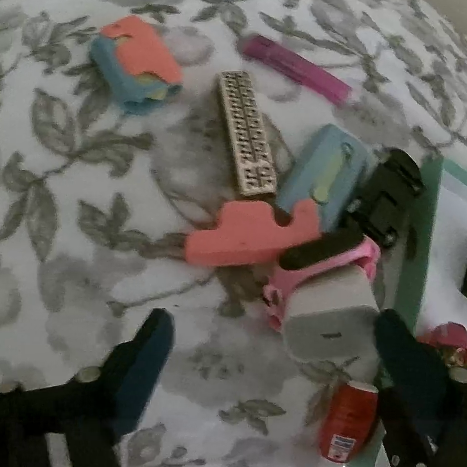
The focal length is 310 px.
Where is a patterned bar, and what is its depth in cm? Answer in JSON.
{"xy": [248, 134], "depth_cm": 16.3}
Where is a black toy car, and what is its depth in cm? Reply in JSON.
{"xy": [388, 199], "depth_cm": 17.5}
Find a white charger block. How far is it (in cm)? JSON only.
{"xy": [330, 323], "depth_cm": 12.1}
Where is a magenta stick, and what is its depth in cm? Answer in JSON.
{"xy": [298, 67], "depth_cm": 18.9}
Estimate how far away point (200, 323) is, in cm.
15.2
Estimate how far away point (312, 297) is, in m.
0.130
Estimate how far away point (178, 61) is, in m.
0.172
